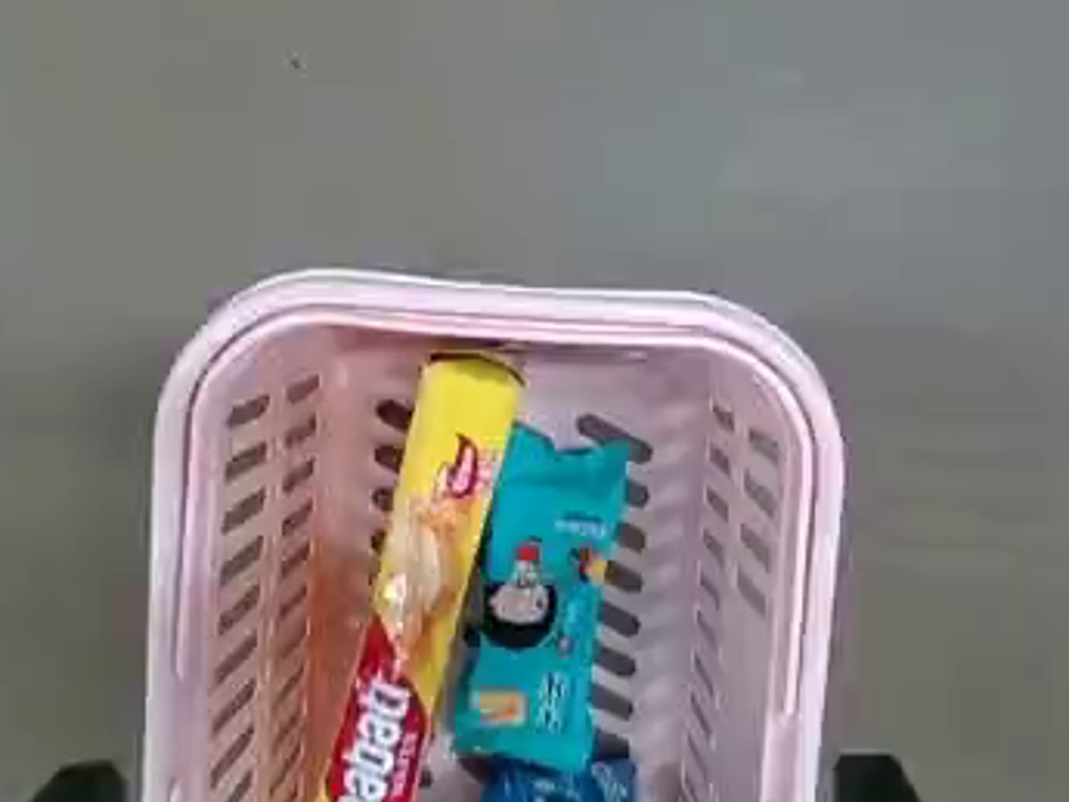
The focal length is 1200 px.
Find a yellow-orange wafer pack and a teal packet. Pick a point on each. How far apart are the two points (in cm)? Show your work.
Yellow-orange wafer pack: at (469, 397), depth ≈ 39.9 cm
Teal packet: at (559, 500), depth ≈ 46.8 cm
Gap across the image ≈ 5.2 cm
Depth gap = 46.8 - 39.9 = 6.9 cm
Distance = √(gap across the image² + depth gap²) = √(5.2² + 6.9²) = 8.6 cm
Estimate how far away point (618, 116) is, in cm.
48.8
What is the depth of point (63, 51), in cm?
48.5
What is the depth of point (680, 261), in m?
0.49
